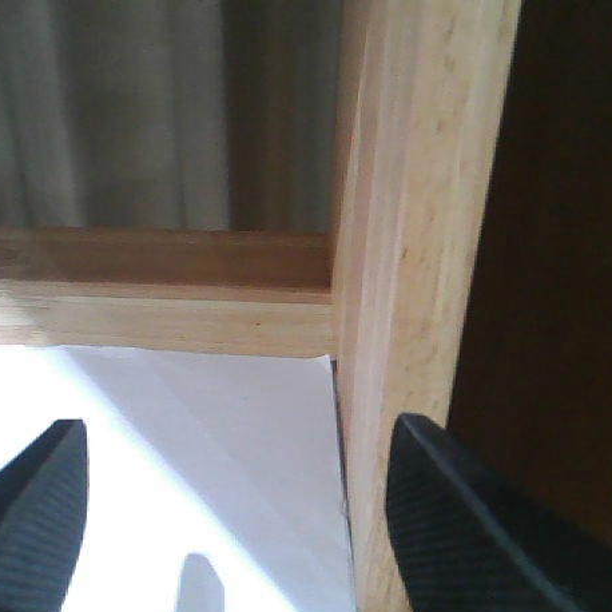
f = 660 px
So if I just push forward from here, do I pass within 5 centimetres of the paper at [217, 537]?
No

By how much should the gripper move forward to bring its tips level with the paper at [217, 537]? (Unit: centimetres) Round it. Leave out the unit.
8

